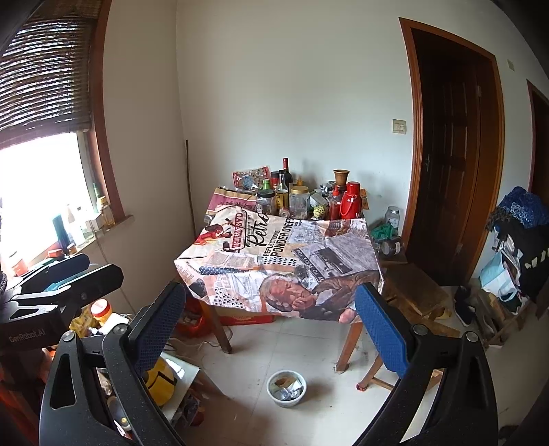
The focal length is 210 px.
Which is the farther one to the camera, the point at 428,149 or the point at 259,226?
the point at 428,149

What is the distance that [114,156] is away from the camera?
0.810m

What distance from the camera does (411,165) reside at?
3.441 ft

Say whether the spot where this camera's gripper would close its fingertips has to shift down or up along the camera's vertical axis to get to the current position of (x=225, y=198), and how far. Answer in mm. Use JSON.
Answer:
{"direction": "up", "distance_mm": 197}

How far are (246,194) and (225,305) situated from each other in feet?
2.026

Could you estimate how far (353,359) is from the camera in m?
1.004

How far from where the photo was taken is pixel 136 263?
1012mm

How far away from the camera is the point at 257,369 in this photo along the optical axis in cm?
101.5

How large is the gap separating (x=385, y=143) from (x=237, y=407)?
5.543 ft

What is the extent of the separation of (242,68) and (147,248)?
1250mm

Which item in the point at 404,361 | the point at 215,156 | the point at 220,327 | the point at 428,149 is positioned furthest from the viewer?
the point at 428,149

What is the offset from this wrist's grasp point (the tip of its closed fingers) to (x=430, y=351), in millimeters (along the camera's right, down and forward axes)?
(63, 13, -75)

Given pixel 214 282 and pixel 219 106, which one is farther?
pixel 219 106

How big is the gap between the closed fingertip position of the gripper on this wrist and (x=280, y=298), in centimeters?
62.7

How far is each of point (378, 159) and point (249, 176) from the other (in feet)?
2.698

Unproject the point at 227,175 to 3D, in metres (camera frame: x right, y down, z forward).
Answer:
(-0.287, -0.351, 1.392)

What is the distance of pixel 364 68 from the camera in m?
0.871

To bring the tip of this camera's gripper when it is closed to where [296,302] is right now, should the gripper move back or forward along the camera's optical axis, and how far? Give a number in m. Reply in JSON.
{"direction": "forward", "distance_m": 0.577}

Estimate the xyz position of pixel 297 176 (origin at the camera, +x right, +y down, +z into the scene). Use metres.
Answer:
(0.174, -0.316, 1.283)

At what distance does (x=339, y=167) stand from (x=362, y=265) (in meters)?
0.718

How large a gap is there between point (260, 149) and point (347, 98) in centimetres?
62.9

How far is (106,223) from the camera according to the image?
2.677 feet

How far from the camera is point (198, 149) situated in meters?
1.359

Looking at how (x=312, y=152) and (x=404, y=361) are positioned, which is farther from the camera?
(x=312, y=152)

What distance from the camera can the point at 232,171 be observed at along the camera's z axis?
1372 millimetres

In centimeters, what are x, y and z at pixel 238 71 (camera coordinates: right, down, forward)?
(-19.3, -97.5, 105.5)

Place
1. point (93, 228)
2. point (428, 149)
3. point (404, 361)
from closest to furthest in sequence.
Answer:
point (404, 361) < point (93, 228) < point (428, 149)
